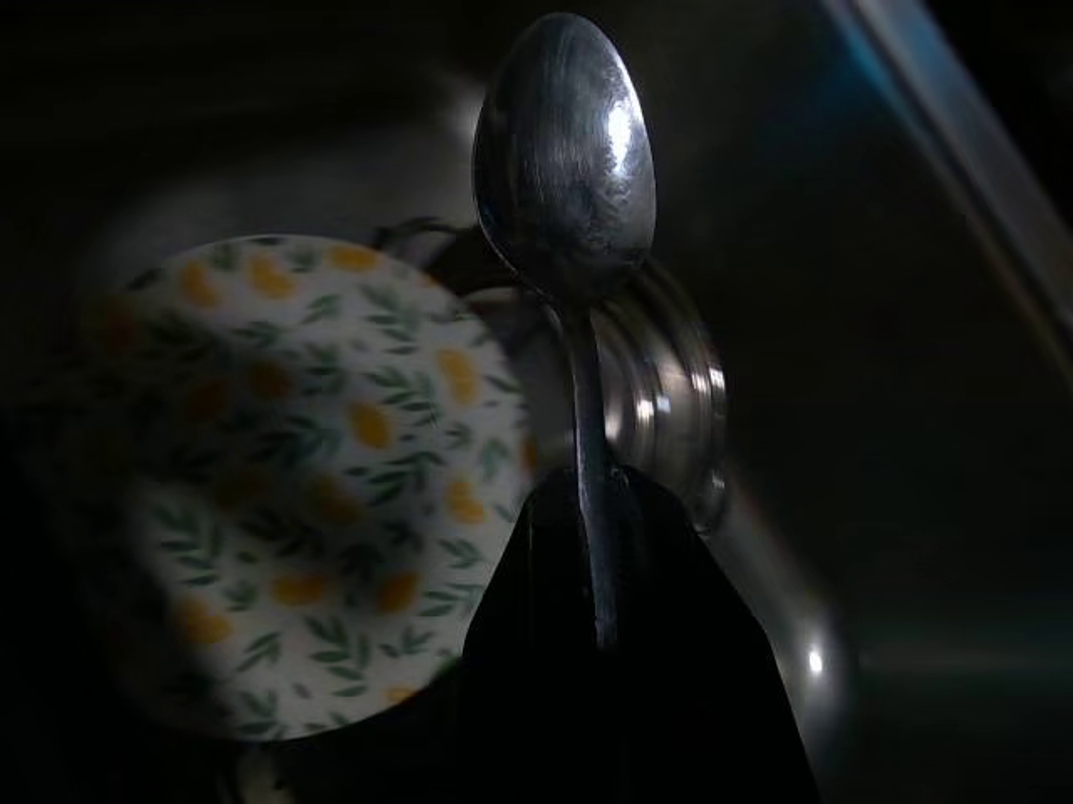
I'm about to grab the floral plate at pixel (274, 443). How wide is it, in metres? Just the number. 0.170
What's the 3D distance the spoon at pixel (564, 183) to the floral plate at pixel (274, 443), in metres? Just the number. 0.178
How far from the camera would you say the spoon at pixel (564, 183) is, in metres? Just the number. 0.123
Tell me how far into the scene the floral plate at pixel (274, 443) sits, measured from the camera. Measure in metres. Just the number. 0.256
